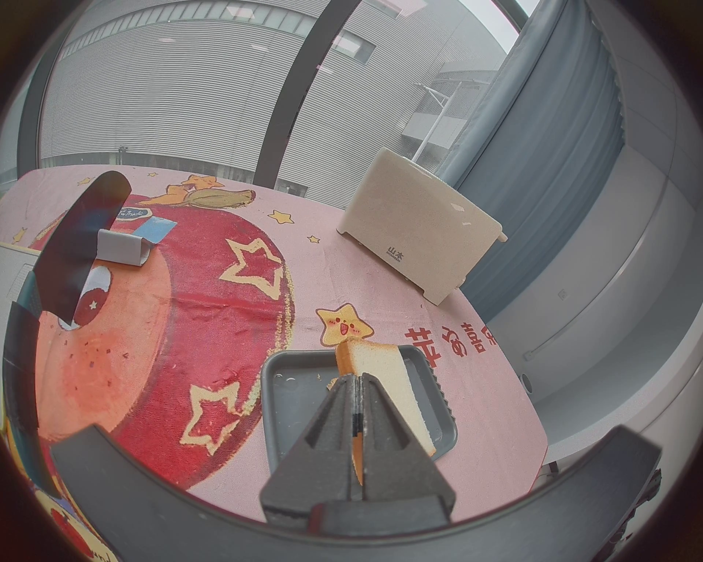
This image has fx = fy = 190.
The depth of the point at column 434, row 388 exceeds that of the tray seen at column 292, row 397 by 0.052 metres.
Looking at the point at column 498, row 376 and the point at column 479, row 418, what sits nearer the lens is the point at column 479, row 418.
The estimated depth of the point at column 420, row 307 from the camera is 0.289 metres.
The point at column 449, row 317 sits 0.309 metres from the camera.
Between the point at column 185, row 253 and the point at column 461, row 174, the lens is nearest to the point at column 185, row 253.
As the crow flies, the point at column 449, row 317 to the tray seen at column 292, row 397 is 0.282 metres.
